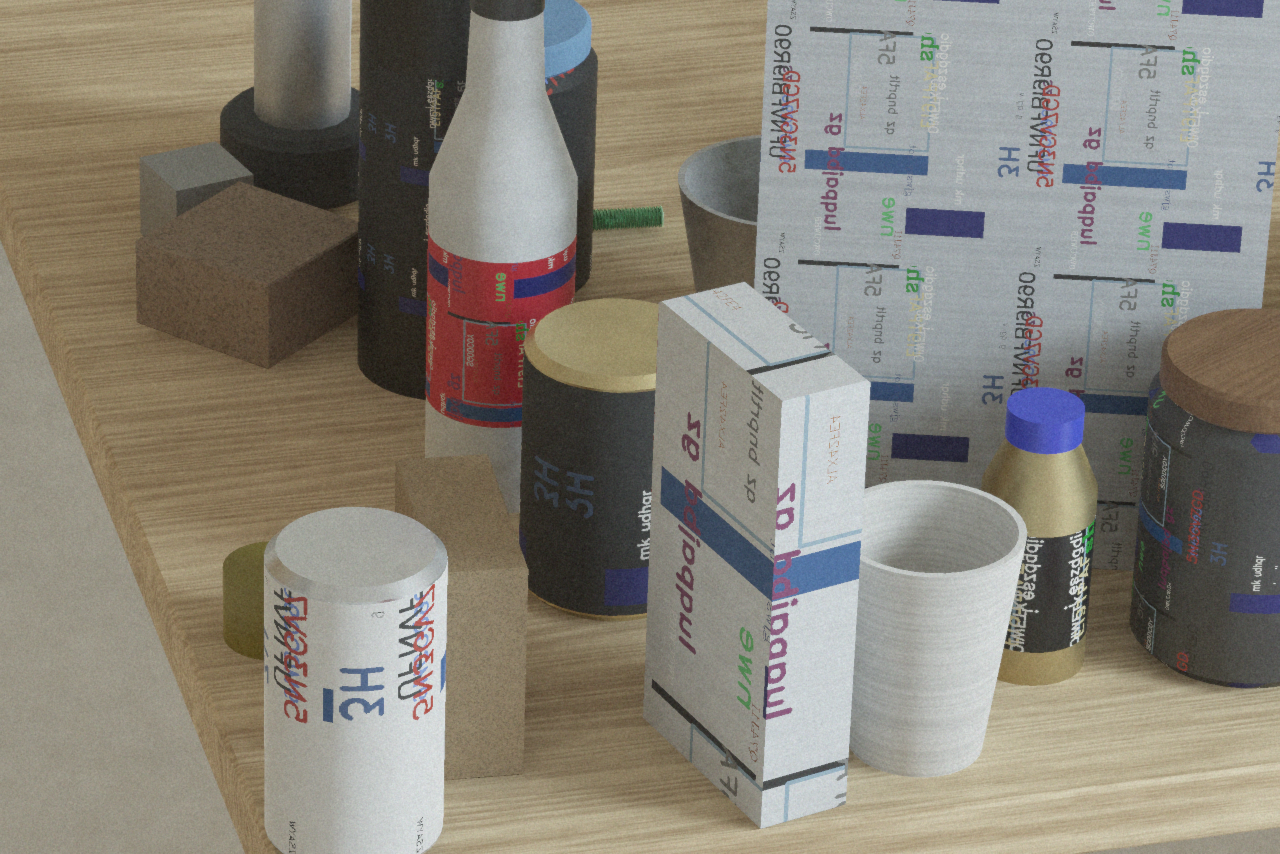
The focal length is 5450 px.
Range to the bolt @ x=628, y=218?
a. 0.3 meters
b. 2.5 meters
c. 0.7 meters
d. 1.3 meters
b. 2.5 meters
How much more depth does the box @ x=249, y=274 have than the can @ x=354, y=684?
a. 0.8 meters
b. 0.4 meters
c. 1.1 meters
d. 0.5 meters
b. 0.4 meters
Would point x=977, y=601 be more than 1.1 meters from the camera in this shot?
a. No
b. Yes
b. Yes
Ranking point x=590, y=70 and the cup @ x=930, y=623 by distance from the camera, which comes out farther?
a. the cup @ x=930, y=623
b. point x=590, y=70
b. point x=590, y=70
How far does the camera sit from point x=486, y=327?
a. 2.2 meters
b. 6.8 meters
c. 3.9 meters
a. 2.2 meters
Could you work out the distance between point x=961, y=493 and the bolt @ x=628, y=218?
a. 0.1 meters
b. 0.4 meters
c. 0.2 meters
b. 0.4 meters
